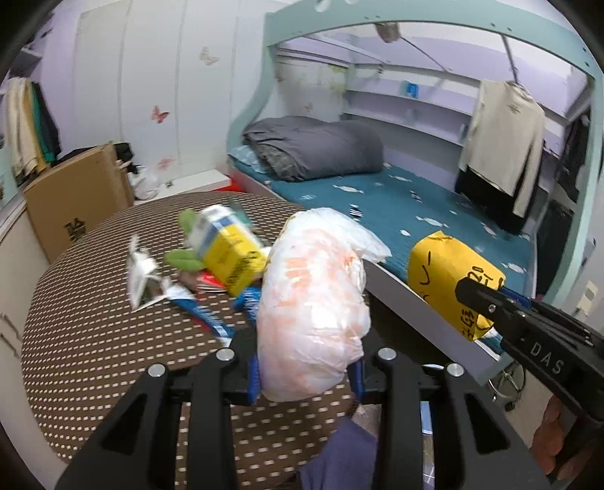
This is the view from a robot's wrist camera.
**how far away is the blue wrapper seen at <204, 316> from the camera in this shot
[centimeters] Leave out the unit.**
21.4

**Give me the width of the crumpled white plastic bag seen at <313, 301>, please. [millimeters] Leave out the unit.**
44

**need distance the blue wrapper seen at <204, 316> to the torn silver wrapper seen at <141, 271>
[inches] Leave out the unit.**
3.7

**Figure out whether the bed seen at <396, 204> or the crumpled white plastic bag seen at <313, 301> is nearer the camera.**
crumpled white plastic bag

